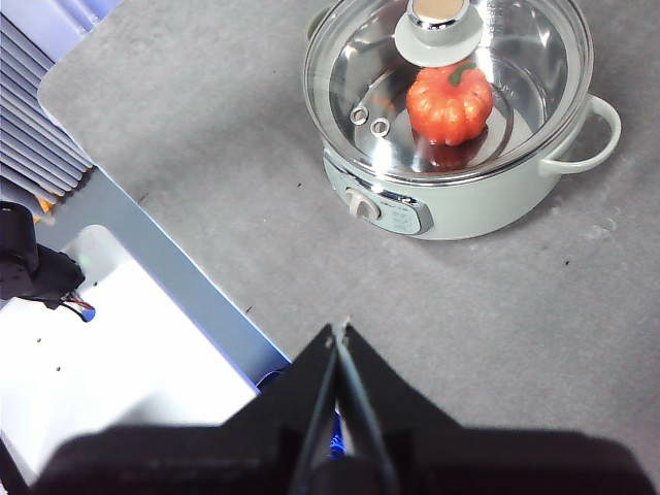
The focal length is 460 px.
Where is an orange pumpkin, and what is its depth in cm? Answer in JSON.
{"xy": [450, 98], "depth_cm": 42.1}
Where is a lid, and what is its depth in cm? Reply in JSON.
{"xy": [532, 54], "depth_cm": 44.4}
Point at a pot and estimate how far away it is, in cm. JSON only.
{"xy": [420, 190], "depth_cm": 37.3}
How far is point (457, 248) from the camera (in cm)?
48.2
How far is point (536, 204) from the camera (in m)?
0.440
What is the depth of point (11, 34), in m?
1.271
